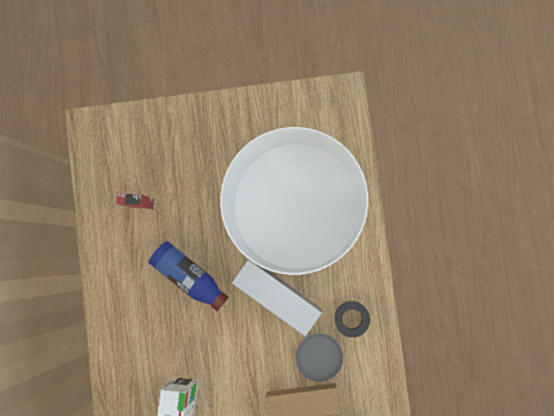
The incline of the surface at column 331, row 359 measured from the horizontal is 2 deg.
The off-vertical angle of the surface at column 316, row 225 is 90 deg.
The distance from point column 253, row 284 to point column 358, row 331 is 19 centimeters.
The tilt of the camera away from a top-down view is 6 deg.
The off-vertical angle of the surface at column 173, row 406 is 90 deg.
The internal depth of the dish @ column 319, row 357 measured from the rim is 1 centimeter.
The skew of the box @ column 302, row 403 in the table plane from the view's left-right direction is 7 deg.
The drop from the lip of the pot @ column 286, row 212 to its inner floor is 11 centimeters.
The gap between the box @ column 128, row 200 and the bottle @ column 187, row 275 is 6 centimeters.
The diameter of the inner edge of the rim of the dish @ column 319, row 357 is 7 centimeters.
